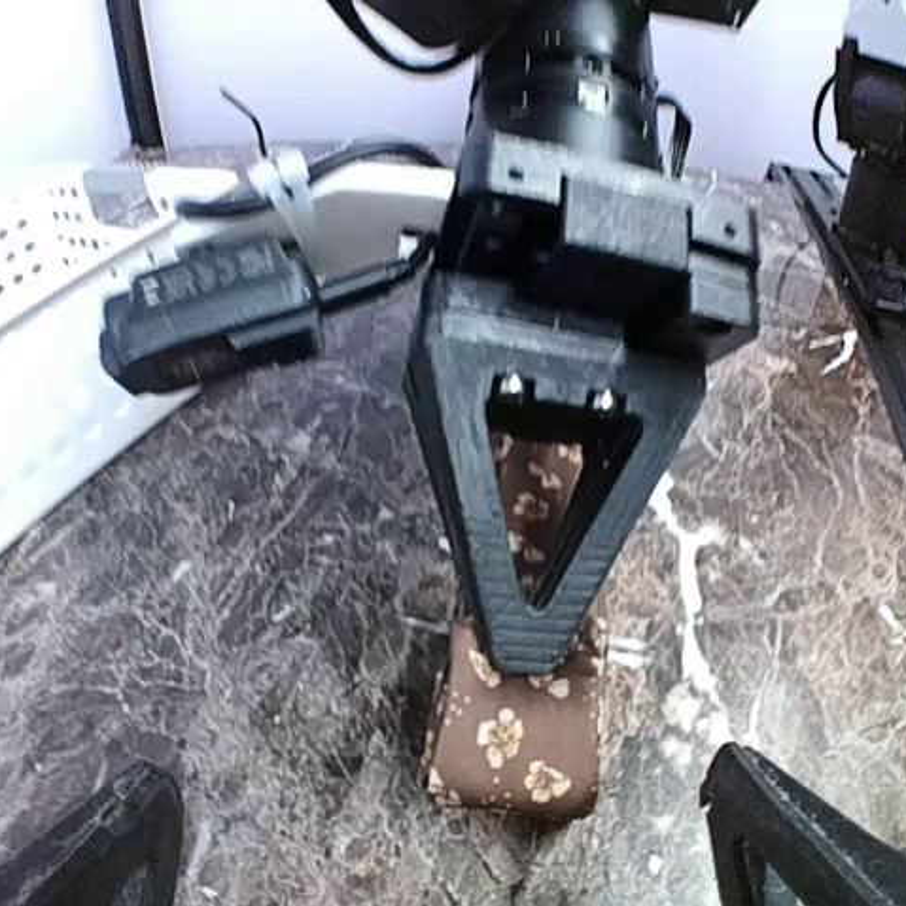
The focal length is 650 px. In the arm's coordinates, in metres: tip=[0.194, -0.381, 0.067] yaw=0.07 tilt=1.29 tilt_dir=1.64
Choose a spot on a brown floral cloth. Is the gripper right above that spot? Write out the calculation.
Brown floral cloth: pixel (511, 742)
Where the gripper would land: (448, 877)
Gap right in the picture ≈ 0.013 m
Gap up in the picture ≈ 0.021 m
Picture right, in the arm's axes = (cos(yaw), sin(yaw)) = (cos(0.07), sin(0.07)) = (0.998, 0.070)
Picture up, in the arm's axes = (-sin(yaw), cos(yaw)) = (-0.070, 0.998)
Move = gap right × picture right + gap up × picture up = 0.013 × (0.998, 0.070) + 0.021 × (-0.070, 0.998) = (0.012, 0.022) m
Target = tip + move = (0.194, -0.381) + (0.012, 0.022) = (0.206, -0.359) m
Distance to move = √(0.012² + 0.022²) = 0.025 m
Lined up (within 0.02 m)? 0.025 ≥ 0.02, so no
